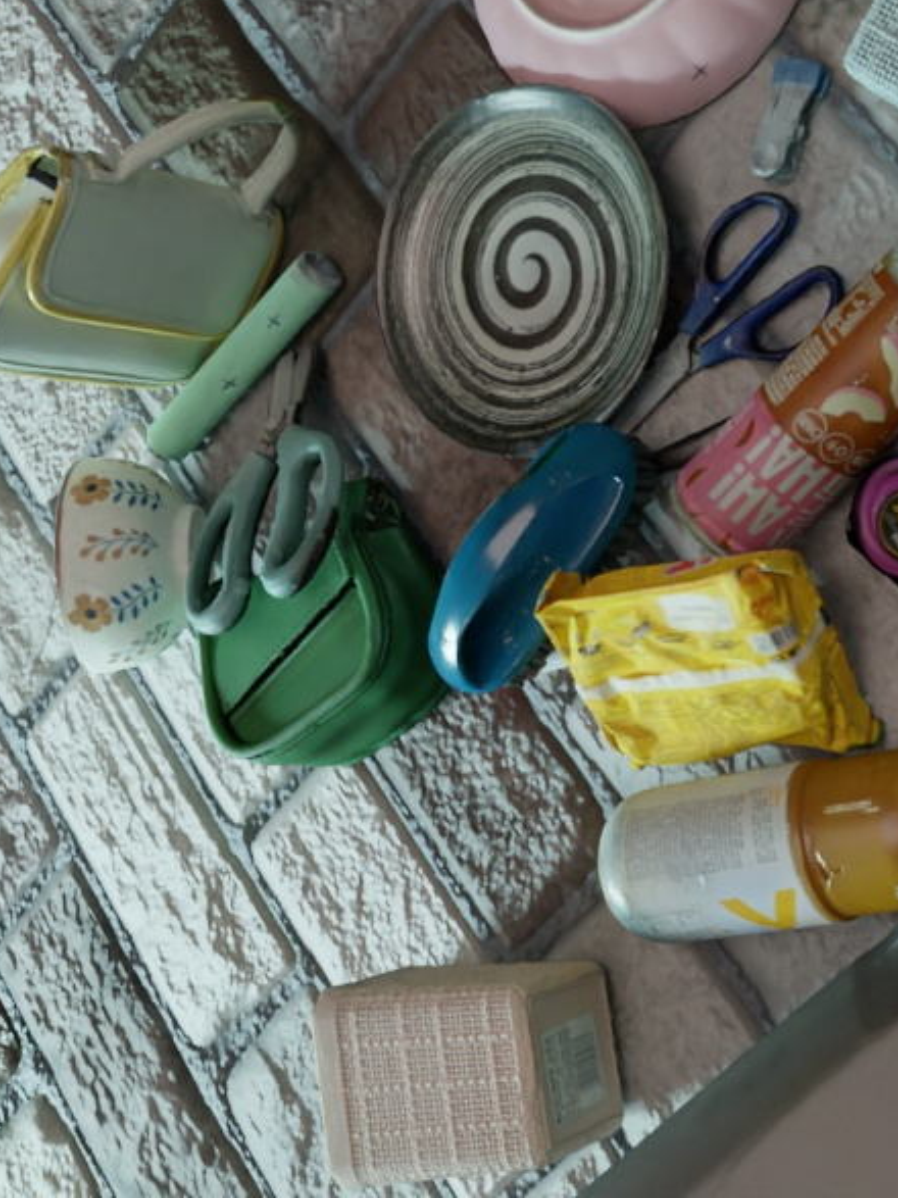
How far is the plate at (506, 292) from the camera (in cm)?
89.9
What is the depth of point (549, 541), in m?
0.817
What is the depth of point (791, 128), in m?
0.823
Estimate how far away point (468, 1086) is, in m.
0.807
